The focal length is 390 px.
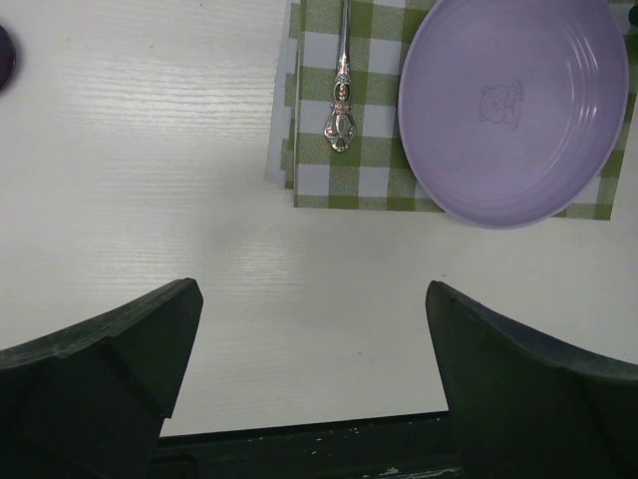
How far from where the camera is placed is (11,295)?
28.9 centimetres

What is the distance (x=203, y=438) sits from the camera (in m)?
0.349

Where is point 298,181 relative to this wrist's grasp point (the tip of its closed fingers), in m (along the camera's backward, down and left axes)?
(-0.158, -0.065, 0.015)

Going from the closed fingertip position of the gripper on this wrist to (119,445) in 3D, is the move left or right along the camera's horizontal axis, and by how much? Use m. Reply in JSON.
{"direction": "left", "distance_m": 0.045}

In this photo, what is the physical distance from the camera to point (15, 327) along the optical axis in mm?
295

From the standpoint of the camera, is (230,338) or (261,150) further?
(230,338)

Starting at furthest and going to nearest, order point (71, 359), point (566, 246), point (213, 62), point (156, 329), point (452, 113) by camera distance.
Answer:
1. point (566, 246)
2. point (452, 113)
3. point (213, 62)
4. point (156, 329)
5. point (71, 359)

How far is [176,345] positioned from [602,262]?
41.7cm

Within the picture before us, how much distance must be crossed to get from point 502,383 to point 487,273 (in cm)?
30.1

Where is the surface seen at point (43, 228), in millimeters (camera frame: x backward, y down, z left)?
(-282, -11, 205)

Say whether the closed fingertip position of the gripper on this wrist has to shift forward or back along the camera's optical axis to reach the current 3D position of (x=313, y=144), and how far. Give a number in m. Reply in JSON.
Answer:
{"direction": "forward", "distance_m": 0.155}

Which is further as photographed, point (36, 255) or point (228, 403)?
point (228, 403)

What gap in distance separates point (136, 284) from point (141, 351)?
0.224 meters

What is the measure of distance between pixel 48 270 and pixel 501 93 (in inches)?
15.10

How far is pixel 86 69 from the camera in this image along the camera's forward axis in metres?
0.264

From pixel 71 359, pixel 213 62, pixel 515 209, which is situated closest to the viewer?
pixel 71 359

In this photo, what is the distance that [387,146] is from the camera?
1.036 ft

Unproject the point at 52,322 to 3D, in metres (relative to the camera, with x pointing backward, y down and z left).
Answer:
(-0.299, 0.062, 0.210)

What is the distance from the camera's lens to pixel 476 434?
3.94 inches

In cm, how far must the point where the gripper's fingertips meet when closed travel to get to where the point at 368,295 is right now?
20.3

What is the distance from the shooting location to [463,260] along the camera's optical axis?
356mm

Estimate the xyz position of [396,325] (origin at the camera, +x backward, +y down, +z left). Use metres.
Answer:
(-0.358, 0.076, -0.067)

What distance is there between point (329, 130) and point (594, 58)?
0.230 meters

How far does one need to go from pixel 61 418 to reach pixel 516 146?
0.357 metres

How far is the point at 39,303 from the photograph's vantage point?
29.4 centimetres

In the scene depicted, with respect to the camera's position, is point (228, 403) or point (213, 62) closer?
point (213, 62)

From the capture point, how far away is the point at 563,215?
35.8 cm
